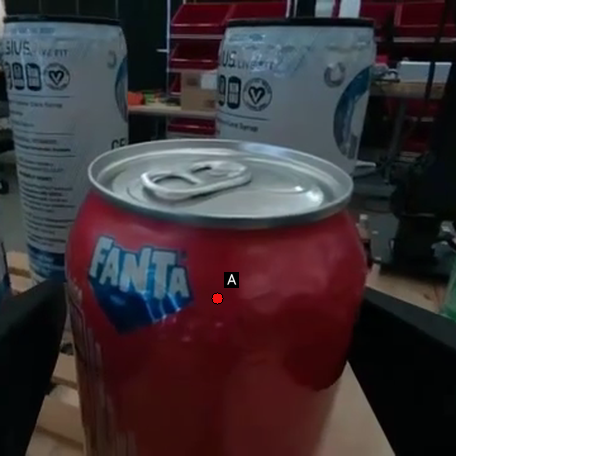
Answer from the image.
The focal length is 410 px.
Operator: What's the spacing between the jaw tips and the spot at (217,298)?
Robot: 4 centimetres
